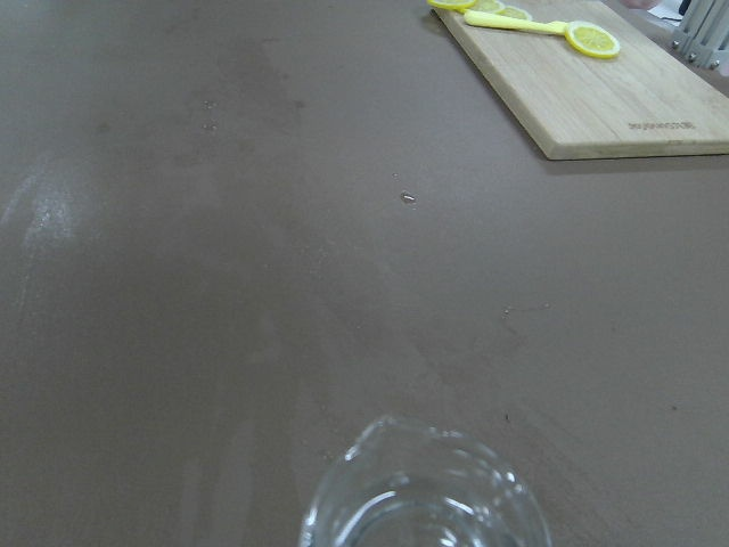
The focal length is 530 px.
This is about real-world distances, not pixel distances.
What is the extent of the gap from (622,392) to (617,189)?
20.1 centimetres

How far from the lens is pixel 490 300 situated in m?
0.324

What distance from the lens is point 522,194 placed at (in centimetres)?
40.6

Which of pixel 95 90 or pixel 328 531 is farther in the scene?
pixel 95 90

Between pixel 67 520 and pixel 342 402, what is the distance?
0.125m

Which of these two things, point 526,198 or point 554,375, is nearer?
point 554,375

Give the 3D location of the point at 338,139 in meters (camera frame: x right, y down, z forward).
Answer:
(-0.022, -0.107, 0.426)

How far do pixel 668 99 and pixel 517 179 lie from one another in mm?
220

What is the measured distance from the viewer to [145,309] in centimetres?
28.8

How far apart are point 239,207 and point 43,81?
22.8cm

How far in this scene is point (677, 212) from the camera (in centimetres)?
41.4

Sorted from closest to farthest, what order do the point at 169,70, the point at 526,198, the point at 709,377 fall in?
the point at 709,377 → the point at 526,198 → the point at 169,70

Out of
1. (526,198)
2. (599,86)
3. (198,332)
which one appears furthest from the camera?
(599,86)

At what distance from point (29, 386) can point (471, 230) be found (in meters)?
0.274

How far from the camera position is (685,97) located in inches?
20.56

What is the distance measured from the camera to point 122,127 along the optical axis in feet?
1.320

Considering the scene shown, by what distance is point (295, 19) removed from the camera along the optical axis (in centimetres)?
58.3

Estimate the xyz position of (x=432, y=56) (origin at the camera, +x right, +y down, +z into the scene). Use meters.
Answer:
(0.070, -0.228, 0.559)

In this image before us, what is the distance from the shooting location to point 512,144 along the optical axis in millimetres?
454

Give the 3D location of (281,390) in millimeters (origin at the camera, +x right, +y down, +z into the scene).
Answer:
(-42, 59, 264)

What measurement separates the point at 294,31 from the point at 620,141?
34.6cm

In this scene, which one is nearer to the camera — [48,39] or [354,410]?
[354,410]

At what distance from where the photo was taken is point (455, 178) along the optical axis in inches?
16.11
